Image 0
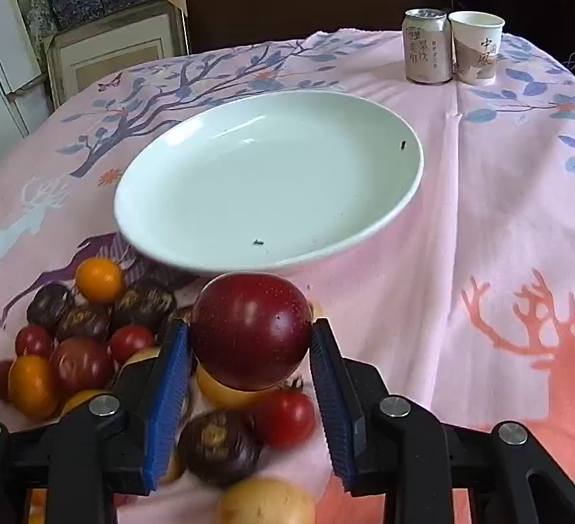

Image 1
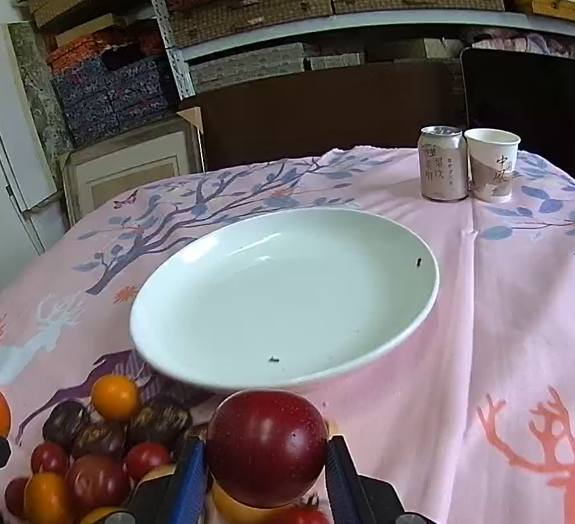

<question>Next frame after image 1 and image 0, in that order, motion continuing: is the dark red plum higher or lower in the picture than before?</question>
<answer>higher</answer>
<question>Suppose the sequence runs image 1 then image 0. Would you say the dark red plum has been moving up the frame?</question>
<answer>yes</answer>
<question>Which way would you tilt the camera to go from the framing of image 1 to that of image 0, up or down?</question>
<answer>down</answer>
